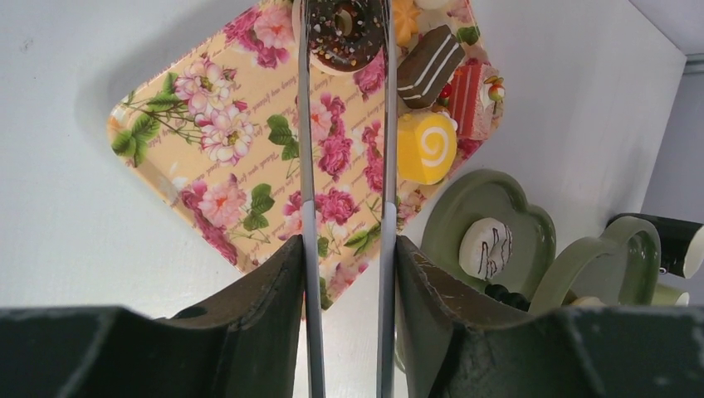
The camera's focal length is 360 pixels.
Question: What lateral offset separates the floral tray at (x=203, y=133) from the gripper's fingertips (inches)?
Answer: 3.9 inches to the left

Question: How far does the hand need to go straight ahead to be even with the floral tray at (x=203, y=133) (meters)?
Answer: ~0.104 meters

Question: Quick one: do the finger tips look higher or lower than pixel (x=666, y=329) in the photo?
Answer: Higher

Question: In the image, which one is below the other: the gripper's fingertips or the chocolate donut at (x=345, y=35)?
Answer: The gripper's fingertips

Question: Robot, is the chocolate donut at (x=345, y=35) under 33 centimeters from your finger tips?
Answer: Yes

